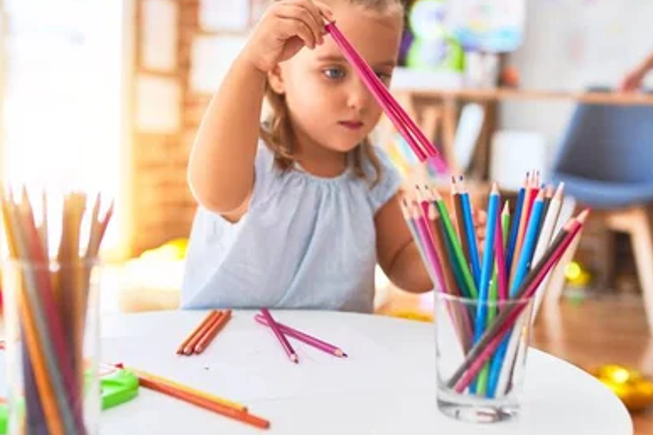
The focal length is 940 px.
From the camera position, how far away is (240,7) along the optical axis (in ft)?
13.3

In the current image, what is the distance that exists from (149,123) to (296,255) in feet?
9.73

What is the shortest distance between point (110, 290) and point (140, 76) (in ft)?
3.59

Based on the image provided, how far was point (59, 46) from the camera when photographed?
3568 millimetres

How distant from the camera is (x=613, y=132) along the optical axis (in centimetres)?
304

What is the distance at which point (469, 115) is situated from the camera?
3.81 metres

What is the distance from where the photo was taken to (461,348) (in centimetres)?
63

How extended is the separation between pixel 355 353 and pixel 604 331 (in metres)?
2.34

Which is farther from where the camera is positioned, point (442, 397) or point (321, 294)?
point (321, 294)

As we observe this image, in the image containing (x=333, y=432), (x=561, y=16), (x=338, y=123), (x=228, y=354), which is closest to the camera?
(x=333, y=432)

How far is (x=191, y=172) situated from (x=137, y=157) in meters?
3.08

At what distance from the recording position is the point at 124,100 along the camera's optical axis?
3.86 m

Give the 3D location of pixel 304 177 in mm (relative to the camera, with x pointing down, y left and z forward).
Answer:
(-48, 26, 1152)

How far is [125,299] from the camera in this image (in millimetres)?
3073

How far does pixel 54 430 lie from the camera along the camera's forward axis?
541 millimetres

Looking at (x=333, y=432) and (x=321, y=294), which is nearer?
(x=333, y=432)

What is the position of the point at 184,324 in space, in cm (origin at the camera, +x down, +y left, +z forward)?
(10, 13, 88)

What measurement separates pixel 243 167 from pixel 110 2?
3.06m

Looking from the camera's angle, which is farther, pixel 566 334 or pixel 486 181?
pixel 486 181

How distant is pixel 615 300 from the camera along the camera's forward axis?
11.4 feet

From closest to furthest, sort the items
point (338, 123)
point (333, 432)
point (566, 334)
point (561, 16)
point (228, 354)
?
point (333, 432)
point (228, 354)
point (338, 123)
point (566, 334)
point (561, 16)

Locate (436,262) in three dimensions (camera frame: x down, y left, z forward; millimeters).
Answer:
(30, -75, 640)

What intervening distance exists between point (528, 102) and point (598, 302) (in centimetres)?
99
